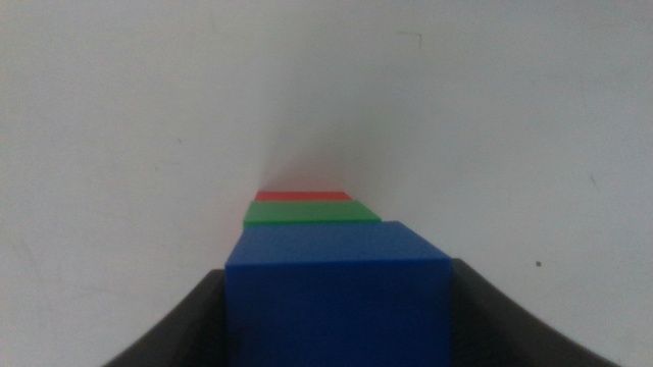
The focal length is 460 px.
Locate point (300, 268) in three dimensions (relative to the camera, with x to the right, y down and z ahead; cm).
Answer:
(-0.6, 2.0, 10.8)

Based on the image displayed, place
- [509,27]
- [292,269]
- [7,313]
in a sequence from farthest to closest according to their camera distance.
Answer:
[509,27] > [7,313] > [292,269]

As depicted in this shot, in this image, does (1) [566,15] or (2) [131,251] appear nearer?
(2) [131,251]

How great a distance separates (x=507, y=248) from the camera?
28.1 cm

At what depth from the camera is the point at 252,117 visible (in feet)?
0.84

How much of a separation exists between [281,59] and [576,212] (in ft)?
0.66

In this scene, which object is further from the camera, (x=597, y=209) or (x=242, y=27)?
(x=597, y=209)

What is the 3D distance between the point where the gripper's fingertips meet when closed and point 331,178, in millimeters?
150

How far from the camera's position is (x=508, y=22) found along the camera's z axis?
0.27 metres

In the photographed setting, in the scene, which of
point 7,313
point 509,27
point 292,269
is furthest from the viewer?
point 509,27

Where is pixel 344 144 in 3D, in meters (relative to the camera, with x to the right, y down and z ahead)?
(0.011, -0.023, 0.265)

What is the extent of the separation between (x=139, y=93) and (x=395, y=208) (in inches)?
6.12

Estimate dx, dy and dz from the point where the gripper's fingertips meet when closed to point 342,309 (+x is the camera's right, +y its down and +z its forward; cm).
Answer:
(0.0, -0.1, -1.0)

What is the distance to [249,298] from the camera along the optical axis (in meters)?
0.11

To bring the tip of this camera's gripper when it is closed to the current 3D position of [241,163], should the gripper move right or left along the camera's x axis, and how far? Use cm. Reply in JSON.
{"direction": "left", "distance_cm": 5.1}

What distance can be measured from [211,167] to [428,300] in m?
0.17

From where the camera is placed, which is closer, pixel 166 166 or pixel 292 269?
pixel 292 269

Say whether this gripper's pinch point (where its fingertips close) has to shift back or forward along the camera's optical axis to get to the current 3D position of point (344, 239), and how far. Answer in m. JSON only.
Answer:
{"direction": "forward", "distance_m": 0.027}

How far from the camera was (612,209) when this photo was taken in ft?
0.95

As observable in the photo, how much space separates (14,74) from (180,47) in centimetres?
8.5

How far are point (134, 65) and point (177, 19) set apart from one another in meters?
0.03

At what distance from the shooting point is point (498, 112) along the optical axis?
0.28 meters

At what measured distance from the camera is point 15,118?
0.24 meters

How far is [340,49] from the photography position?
260 mm

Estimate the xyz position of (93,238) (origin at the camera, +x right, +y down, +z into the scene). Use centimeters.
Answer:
(-12.5, 2.9, 25.0)

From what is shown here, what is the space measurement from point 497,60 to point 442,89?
0.123 ft

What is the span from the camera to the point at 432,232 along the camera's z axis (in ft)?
0.90
